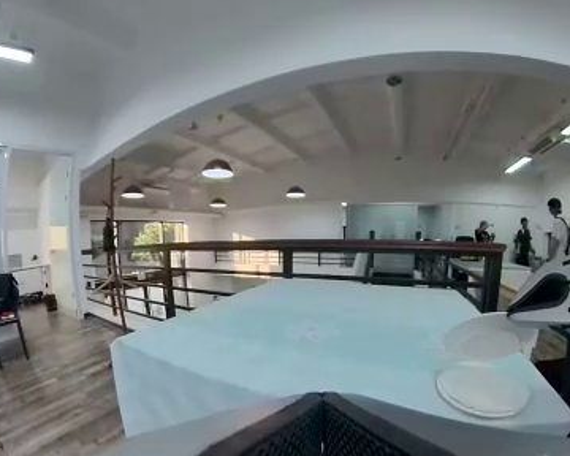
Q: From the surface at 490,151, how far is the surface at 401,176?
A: approximately 2.45m
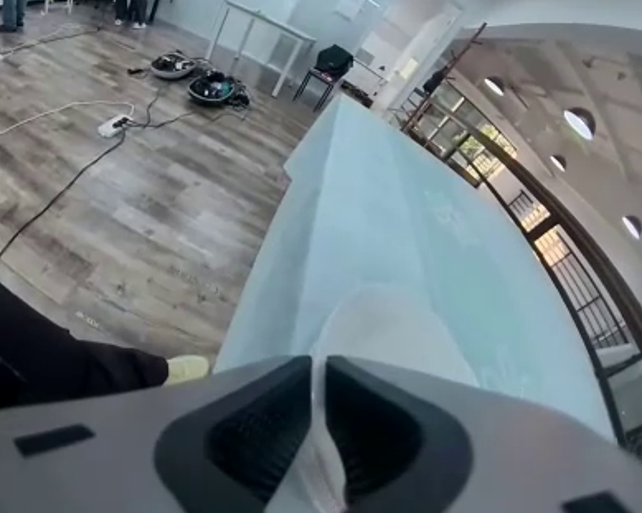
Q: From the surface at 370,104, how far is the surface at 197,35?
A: approximately 3.43m
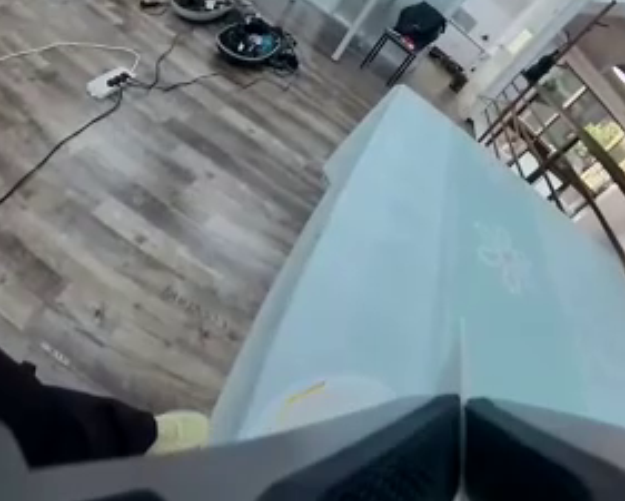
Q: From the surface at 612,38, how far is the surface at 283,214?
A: approximately 5.88m
